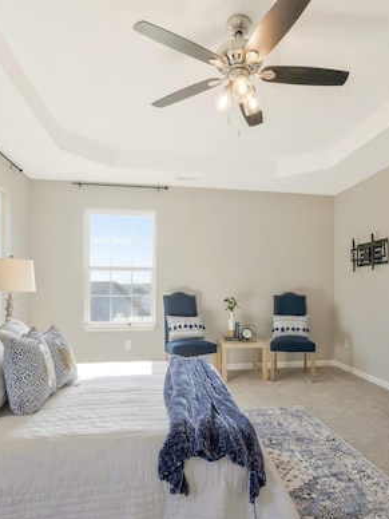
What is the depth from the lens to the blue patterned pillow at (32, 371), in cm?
177.5
